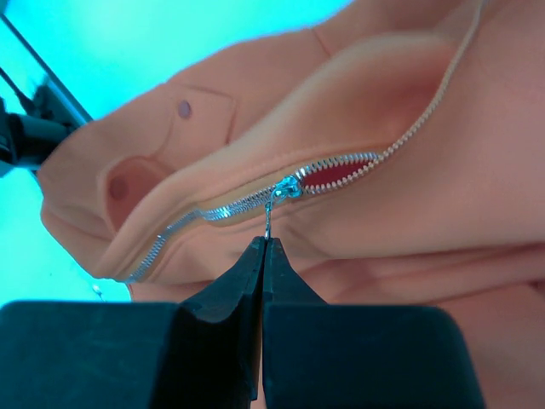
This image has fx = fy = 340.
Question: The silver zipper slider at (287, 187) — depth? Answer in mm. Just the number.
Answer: 172

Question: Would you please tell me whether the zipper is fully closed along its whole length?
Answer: No, part is open.

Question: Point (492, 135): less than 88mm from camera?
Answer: No

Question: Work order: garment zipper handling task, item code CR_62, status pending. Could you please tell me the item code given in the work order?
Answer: CR_62

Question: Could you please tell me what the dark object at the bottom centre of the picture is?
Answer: The robot's gripper

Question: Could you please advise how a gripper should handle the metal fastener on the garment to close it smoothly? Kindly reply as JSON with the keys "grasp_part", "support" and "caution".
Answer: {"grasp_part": "the pull tab", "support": "hold the fabric taut near the end of the zipper", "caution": "pull gently along the track and keep loose fabric out of the teeth"}

